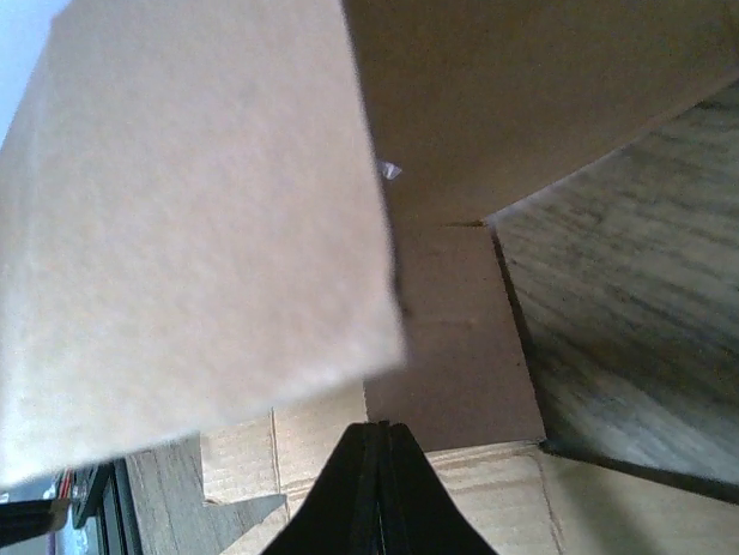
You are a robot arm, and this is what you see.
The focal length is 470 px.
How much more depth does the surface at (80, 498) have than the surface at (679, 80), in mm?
Approximately 262 mm.

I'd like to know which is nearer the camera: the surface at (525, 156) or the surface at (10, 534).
The surface at (10, 534) is the nearer one.

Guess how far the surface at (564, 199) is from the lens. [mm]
115 mm from the camera.

